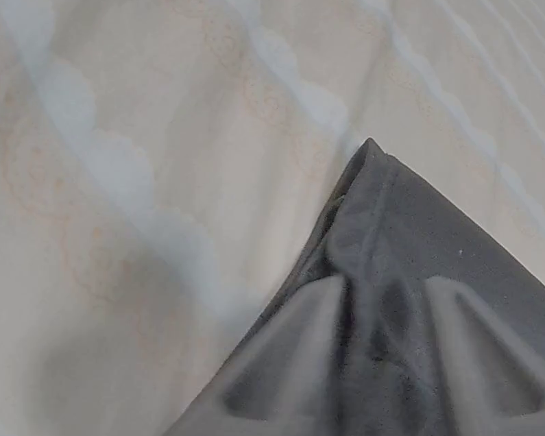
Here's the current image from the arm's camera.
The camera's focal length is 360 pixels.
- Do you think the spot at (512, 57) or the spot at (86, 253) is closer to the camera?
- The spot at (86, 253).
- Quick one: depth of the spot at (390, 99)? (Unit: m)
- 0.155 m.
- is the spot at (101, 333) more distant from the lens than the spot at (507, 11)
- No.
